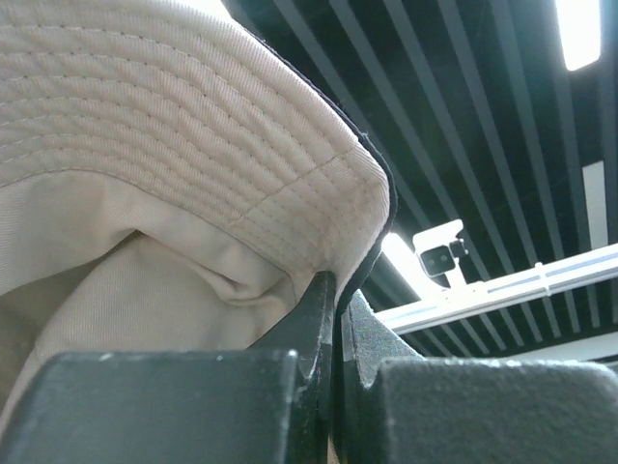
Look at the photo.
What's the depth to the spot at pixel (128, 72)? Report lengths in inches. About 5.4 inches
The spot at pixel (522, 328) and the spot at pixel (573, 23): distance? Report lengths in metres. About 2.808 metres
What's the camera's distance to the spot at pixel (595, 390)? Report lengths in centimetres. About 3.2 centimetres
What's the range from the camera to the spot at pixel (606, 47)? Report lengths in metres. About 1.582 metres
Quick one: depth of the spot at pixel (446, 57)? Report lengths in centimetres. About 161.0 centimetres
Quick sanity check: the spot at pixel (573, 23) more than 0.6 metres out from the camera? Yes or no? Yes
